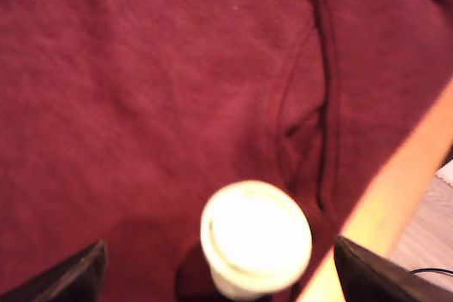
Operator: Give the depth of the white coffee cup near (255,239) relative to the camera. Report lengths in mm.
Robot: Approx. 122 mm
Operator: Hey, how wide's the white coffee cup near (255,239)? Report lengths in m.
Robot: Approx. 0.036 m
